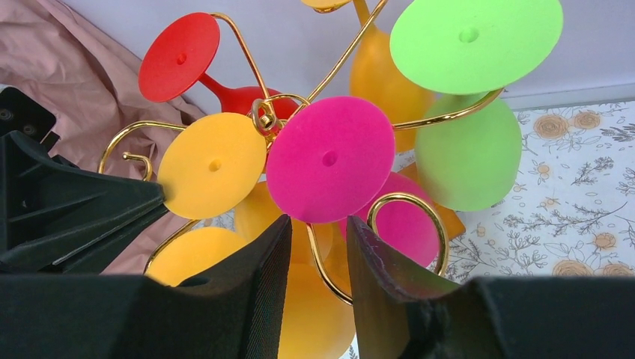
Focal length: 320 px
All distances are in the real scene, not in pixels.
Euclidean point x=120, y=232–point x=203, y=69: 0.12 meters
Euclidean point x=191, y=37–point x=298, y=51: 0.27 meters
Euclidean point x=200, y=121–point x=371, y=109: 0.12 meters
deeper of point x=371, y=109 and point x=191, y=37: point x=191, y=37
